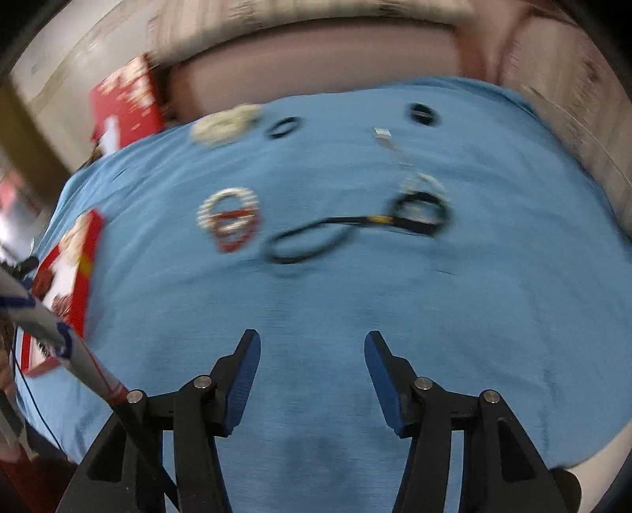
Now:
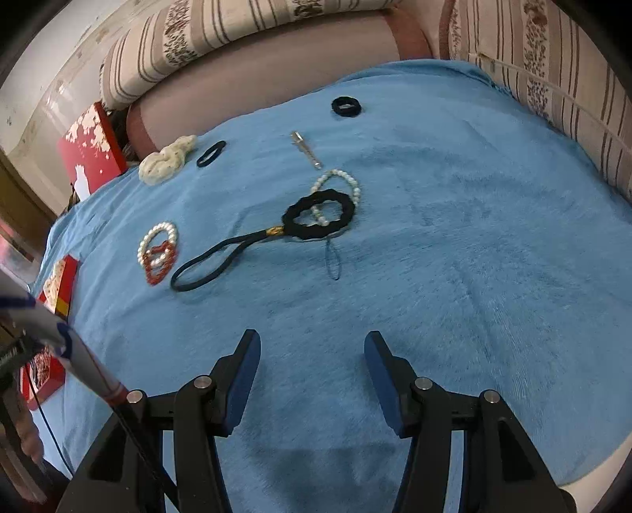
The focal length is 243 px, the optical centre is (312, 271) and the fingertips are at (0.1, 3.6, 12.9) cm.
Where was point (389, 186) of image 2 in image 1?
[471, 200]
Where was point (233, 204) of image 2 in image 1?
[319, 183]
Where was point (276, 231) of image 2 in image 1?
[380, 220]
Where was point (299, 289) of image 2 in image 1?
[408, 277]
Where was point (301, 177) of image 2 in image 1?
[389, 172]
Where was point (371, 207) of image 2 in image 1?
[460, 216]
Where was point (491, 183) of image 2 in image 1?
[543, 215]
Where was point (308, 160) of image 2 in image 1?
[393, 158]
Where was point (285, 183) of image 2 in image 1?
[373, 175]
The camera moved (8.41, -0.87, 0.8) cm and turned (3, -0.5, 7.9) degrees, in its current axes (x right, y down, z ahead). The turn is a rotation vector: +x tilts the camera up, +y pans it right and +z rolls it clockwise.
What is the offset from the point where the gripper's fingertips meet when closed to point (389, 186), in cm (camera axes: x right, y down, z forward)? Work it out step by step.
Match in image 1: (471, 200)
Lens distortion: too large to triangulate
Estimated depth ≈ 19.3 cm
Right of the camera ≈ 6.6 cm
Down from the camera ≈ -7.3 cm
From the fingertips = (right, down, depth) − fingertips = (6.6, -7.3, 19.3) − (0.1, 3.6, 12.9) = (6.5, -10.9, 6.4) cm
Between the fingers? no
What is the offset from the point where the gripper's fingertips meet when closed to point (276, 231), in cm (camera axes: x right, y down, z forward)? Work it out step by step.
Match in image 1: (380, 220)
Lens distortion: small
With the camera's turn undone = (380, 220) rotated by (-3, 0.5, -7.9) degrees = (375, 224)
Shift in x = 375 − 276 = 99 px
Pixels from centre = 375 − 312 = 63 px
Depth = (focal length × move right − pixels from centre × move ahead) / shift = (243 × 8.41 − 63 × 0.8) / 99 = (2043.63 − 50.4) / 99 = 1993.23 / 99 = 20.1 cm
Right of the camera ≈ -3.1 cm
Down from the camera ≈ -3.4 cm
From the fingertips = (right, down, depth) − fingertips = (-3.1, -3.4, 20.1) − (0.1, 3.6, 12.9) = (-3.2, -7.0, 7.2) cm
Between the fingers? no
